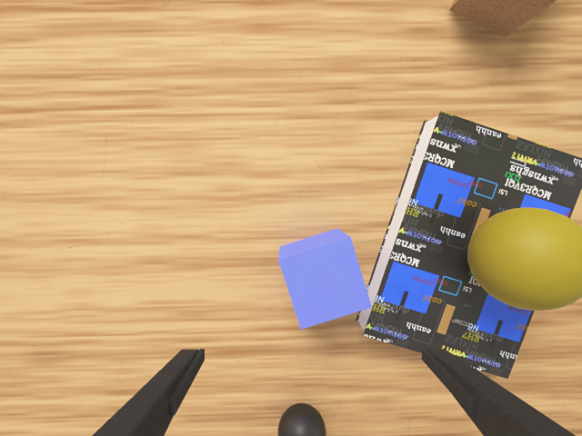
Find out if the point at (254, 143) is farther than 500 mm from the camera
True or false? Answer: False.
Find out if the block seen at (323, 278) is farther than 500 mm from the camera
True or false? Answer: False.
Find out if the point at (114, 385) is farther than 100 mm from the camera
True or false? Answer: True.
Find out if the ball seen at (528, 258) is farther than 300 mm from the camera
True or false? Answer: False.
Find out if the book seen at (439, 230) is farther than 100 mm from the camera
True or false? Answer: True.
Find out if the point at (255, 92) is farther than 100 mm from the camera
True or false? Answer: True.
